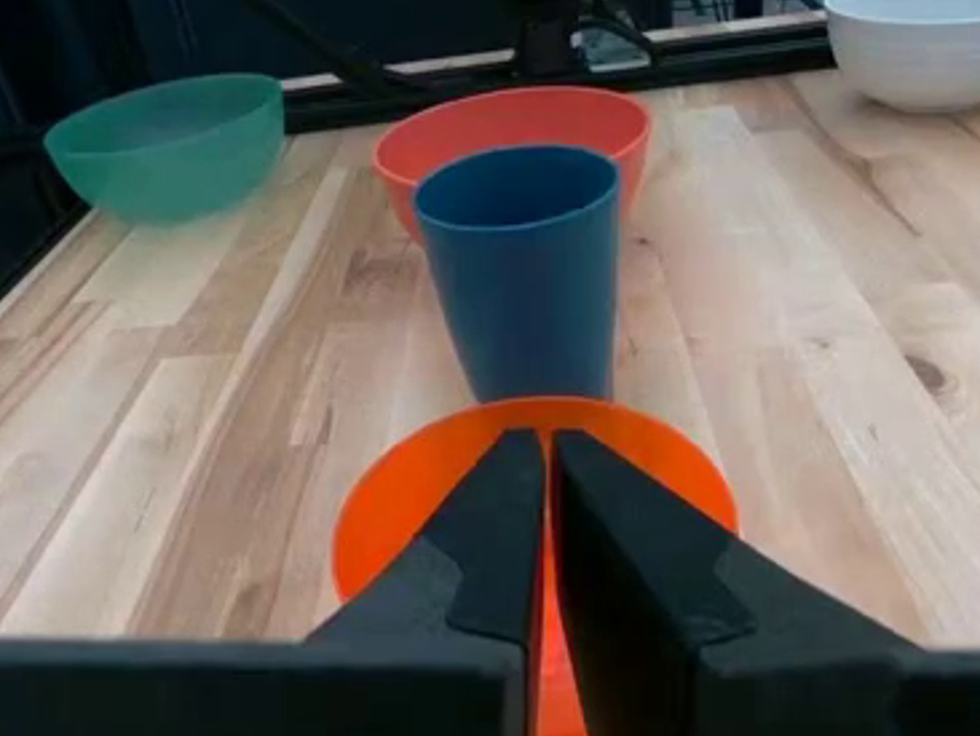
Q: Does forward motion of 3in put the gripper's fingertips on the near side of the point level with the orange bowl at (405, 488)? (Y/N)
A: Y
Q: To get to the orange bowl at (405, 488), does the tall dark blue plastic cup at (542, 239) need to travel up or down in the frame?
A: down
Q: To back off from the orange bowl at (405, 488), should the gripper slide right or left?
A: right
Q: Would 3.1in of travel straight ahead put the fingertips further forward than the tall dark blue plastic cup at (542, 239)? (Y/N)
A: N
